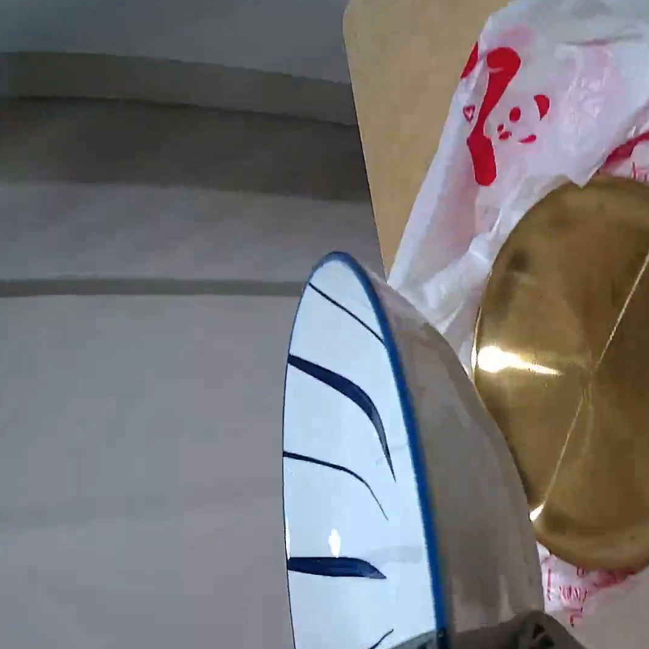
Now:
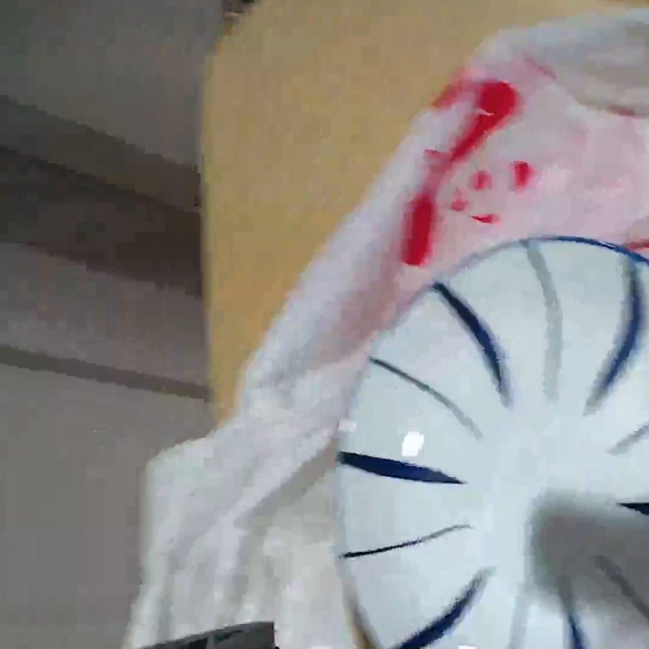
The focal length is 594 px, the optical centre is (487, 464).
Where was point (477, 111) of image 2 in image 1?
[492, 70]
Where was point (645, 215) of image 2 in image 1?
[628, 118]
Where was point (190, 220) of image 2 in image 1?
hidden
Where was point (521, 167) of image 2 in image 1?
[539, 98]
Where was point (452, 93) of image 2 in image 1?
[473, 62]
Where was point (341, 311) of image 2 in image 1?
[440, 230]
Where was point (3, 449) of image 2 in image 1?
[256, 365]
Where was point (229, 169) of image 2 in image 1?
[374, 112]
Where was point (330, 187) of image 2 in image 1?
[443, 118]
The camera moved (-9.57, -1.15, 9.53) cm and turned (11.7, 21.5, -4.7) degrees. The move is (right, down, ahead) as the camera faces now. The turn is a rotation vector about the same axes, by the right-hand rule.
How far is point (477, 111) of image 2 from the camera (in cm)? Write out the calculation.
Same point in image 1: (492, 70)
Lens distortion: too large to triangulate
Depth by eye ≈ 22.2 cm
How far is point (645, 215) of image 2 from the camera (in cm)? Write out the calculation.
Same point in image 1: (628, 118)
Lens distortion: too large to triangulate
Depth by eye ≈ 22.8 cm
